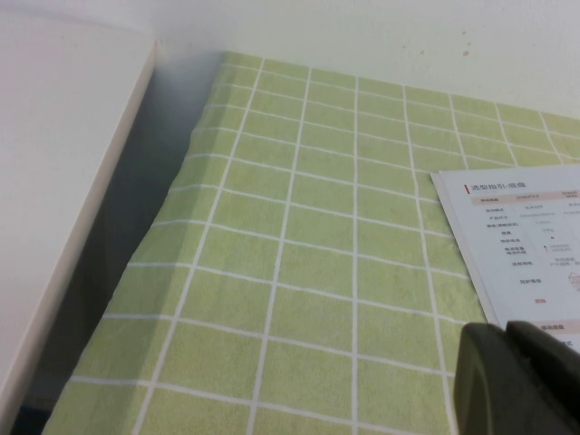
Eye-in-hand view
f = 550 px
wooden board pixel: can't see any wooden board
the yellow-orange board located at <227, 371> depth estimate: not in the image
the white board located at <63, 181> distance from viewpoint: 37.4 centimeters
